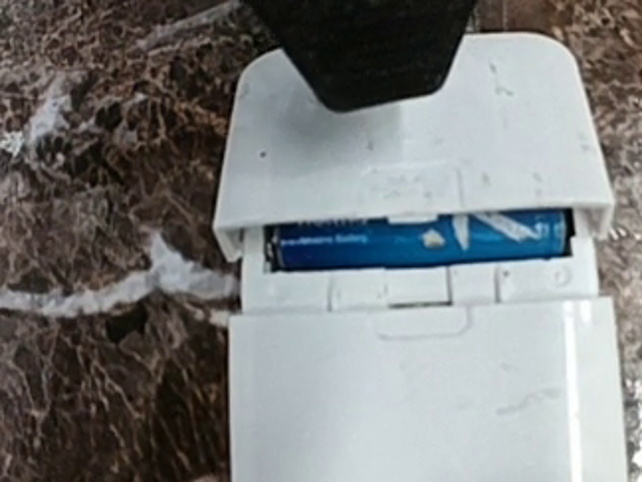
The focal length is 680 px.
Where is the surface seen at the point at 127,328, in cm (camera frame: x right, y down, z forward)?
(-3.4, 1.5, 11.5)

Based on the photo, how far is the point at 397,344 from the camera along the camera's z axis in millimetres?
90

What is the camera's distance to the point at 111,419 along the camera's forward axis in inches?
4.41

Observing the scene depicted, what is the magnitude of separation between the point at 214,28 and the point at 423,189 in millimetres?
60

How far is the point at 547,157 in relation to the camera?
0.303 feet

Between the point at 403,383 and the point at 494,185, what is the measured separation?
30mm

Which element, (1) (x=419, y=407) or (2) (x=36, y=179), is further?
(2) (x=36, y=179)

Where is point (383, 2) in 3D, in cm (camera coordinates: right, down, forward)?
(0.6, -2.5, 6.9)

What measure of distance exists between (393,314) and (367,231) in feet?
0.042

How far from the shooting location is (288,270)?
98 mm

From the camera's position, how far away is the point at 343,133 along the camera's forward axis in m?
0.097

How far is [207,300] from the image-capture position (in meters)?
0.114

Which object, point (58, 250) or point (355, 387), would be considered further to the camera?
point (58, 250)

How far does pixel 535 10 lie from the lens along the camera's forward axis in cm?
11.7

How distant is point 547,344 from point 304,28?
0.168ft

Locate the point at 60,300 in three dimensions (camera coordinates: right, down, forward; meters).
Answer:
(-0.048, 0.011, 0.119)

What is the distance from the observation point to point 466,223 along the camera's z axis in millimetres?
94

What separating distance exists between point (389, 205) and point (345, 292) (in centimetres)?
1.4

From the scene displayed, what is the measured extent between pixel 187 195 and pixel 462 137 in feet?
0.168

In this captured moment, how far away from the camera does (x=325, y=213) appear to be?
0.095 metres

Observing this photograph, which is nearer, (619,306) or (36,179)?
(619,306)
